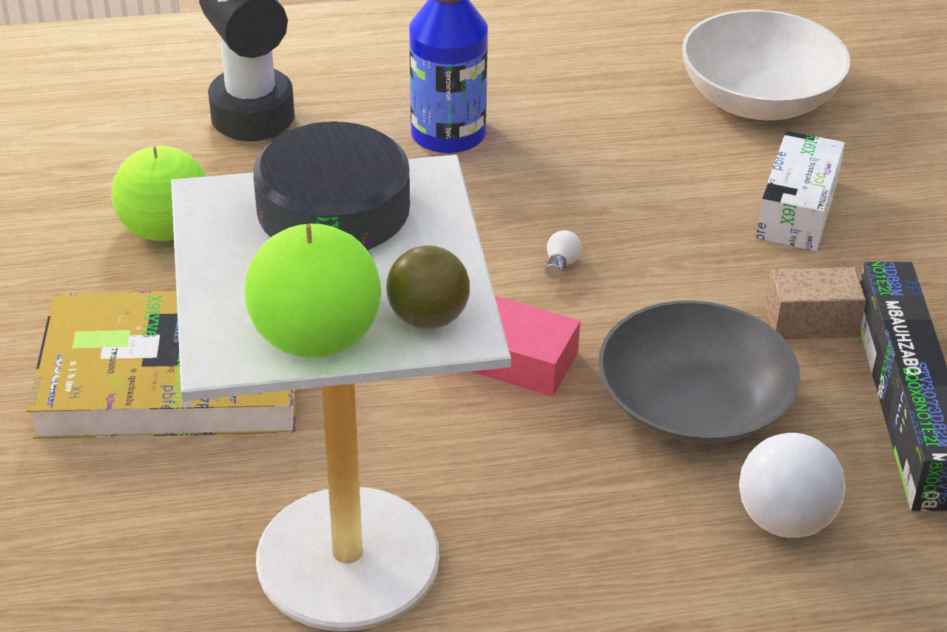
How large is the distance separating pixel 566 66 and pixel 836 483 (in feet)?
1.883

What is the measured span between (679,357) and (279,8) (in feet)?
1.413

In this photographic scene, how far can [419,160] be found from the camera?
0.973 metres

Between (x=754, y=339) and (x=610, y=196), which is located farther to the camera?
(x=610, y=196)

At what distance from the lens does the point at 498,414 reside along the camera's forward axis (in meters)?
1.164

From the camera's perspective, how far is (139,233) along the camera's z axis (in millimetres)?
1279

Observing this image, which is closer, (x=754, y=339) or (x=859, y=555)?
(x=859, y=555)

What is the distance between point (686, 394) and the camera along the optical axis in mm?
1176

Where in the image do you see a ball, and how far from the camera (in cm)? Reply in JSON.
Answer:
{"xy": [427, 287], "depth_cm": 83.3}

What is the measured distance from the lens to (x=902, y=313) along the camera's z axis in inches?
46.30

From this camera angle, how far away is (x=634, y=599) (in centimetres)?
104.3

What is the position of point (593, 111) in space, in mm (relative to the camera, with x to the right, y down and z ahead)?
(104, -176, 1444)

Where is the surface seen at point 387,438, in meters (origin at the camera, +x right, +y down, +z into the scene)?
(-0.059, 0.084, 1.146)

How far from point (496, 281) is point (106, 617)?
15.88 inches

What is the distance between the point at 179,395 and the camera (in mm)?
1137

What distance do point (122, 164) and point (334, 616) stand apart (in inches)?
17.21

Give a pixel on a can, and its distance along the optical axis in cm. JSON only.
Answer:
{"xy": [334, 181], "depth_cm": 89.8}

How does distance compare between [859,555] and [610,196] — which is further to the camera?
[610,196]

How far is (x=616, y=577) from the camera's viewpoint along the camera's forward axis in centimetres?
105.6
